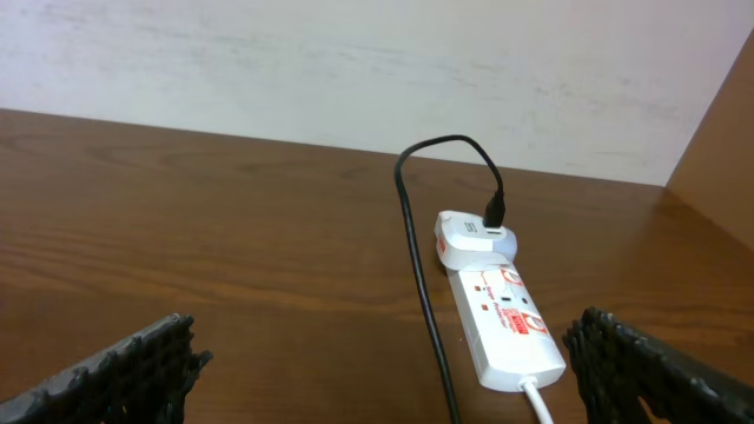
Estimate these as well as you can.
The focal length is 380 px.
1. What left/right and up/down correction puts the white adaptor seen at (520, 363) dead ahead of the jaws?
Right by 10.3 cm / down by 14.0 cm
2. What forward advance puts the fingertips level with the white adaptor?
Approx. 12.9 cm
